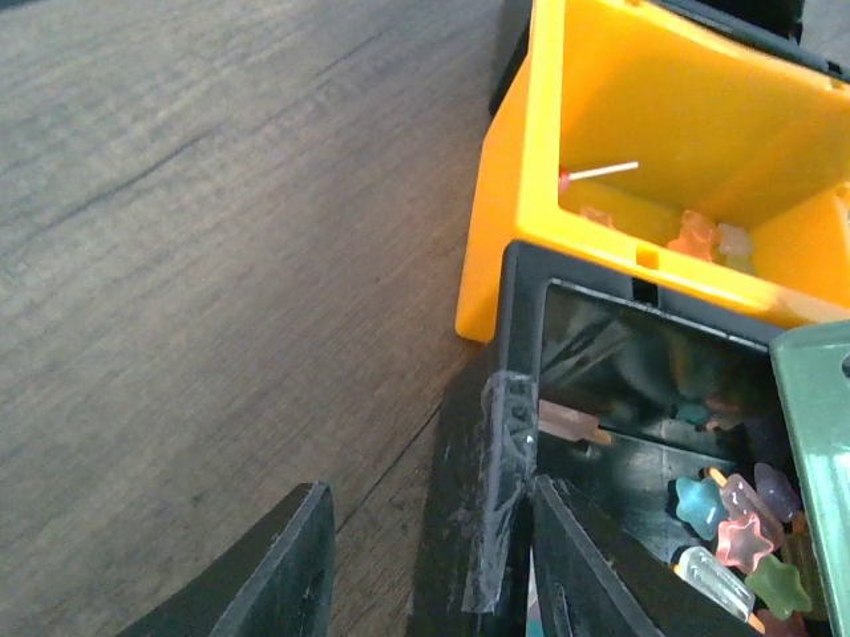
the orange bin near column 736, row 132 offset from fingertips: 0.125 m right, then 0.054 m up, then 0.154 m forward
